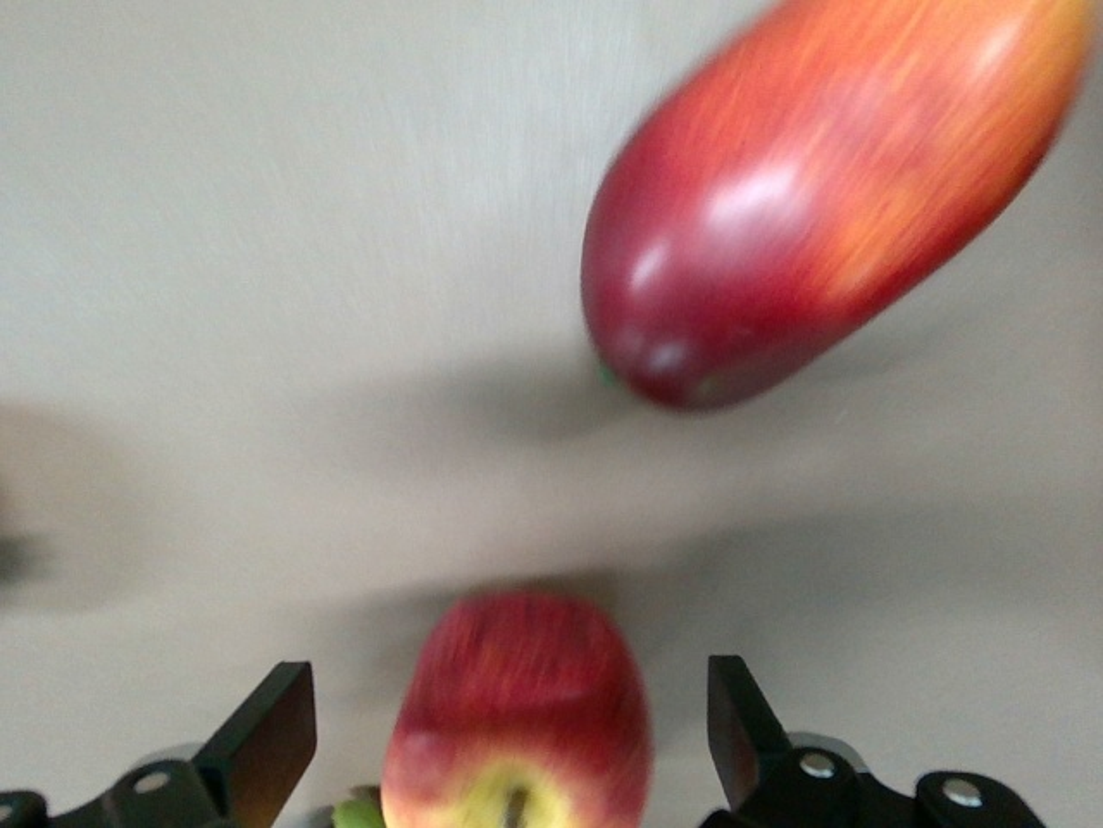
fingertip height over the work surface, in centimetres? To bring its tips level with the work surface, the hand must descend 3.8cm.
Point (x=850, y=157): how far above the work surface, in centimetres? Point (x=850, y=157) is 5.6cm above the work surface.
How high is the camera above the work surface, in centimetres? The lens's height over the work surface is 18.0cm.
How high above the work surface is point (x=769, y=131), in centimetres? Point (x=769, y=131) is 5.5cm above the work surface.
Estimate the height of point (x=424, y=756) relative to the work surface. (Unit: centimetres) Point (x=424, y=756) is 5.6cm above the work surface.
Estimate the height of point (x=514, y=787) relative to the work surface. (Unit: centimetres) Point (x=514, y=787) is 5.8cm above the work surface.
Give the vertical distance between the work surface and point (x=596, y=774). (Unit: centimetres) Measured up from the work surface, point (x=596, y=774) is at 5.6cm.
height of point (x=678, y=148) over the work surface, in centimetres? Measured up from the work surface, point (x=678, y=148) is at 5.0cm.
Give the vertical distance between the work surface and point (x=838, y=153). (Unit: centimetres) Measured up from the work surface, point (x=838, y=153) is at 5.6cm.
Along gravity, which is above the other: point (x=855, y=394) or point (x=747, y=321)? The one that's higher is point (x=747, y=321).
